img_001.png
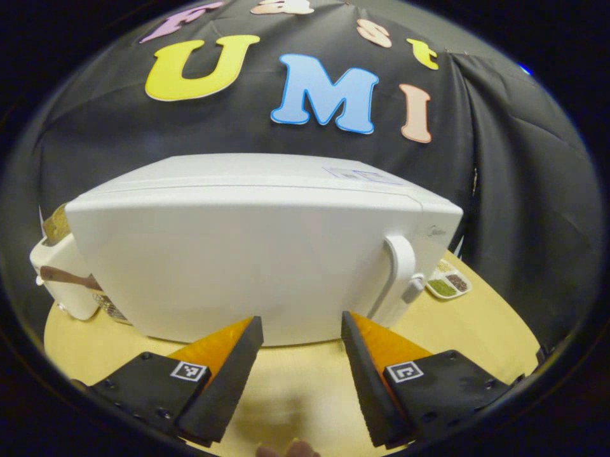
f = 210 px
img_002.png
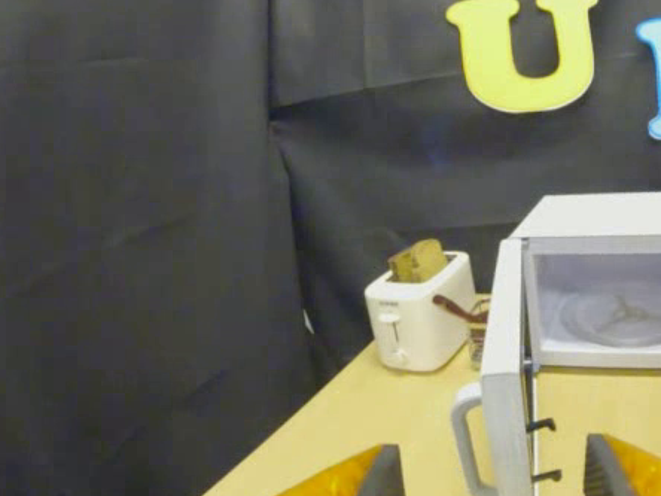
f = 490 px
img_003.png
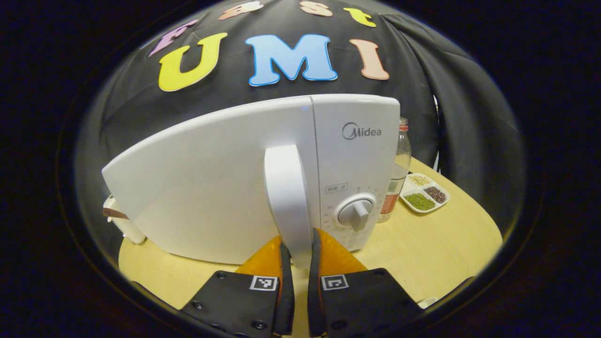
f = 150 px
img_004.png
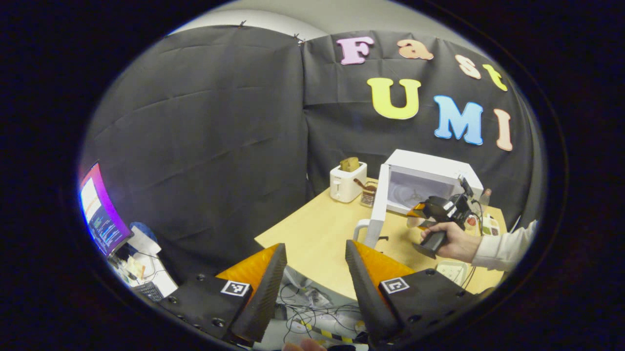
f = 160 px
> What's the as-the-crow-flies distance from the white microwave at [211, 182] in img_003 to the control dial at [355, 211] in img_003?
134 millimeters or so.
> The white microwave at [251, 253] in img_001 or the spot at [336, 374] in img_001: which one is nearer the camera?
The white microwave at [251, 253] in img_001 is in front.
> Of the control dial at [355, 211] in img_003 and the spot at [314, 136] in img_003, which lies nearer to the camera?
Going with the spot at [314, 136] in img_003.
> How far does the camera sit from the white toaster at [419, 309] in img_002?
Roughly 775 millimeters.
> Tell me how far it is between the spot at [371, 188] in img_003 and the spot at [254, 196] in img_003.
About 108 millimeters apart.
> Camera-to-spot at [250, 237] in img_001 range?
The spot at [250, 237] in img_001 sits about 148 millimeters away.
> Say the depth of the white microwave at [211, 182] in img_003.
110 millimeters from the camera.
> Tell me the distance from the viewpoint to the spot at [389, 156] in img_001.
The depth is 711 millimeters.
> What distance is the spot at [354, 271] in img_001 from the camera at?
195 millimeters from the camera.
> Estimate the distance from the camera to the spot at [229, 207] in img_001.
133 millimeters or so.
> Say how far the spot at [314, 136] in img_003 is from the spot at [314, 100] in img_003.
Best guess: 29 millimeters.
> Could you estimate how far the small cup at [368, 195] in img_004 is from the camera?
Approximately 722 millimeters.
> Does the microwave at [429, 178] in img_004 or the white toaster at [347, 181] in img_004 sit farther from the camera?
The white toaster, by depth.
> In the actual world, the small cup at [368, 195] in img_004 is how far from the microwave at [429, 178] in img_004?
Roughly 317 millimeters.
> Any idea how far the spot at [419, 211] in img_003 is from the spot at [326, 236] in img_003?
300 millimeters
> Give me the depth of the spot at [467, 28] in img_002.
1021 millimeters, roughly.
